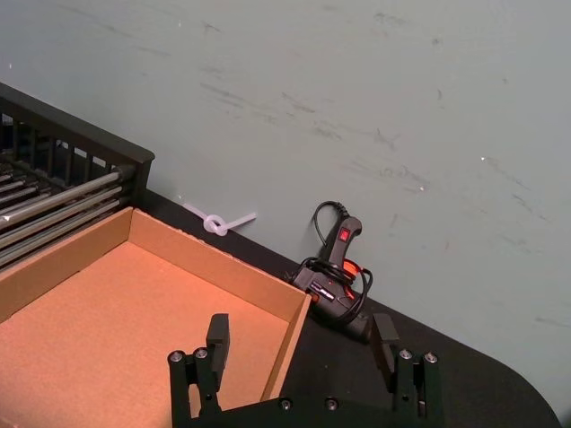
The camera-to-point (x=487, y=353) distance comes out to 0.412 m.
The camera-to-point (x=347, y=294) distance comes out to 0.360 m.
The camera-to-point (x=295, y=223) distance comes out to 0.425 m.
